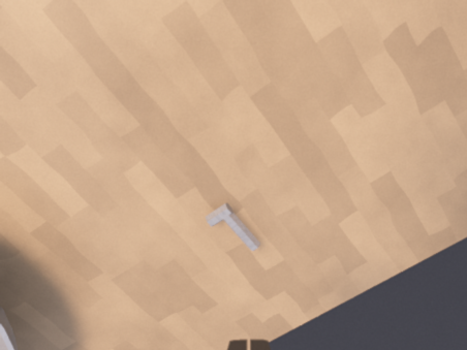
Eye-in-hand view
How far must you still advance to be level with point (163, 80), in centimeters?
11.1
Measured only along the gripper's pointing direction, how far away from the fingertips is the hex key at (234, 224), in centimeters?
10.5
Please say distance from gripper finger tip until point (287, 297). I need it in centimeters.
13.9
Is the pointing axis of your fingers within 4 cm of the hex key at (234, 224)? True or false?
True
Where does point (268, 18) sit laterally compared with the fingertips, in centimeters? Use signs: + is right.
+1.0
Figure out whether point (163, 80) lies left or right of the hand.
left
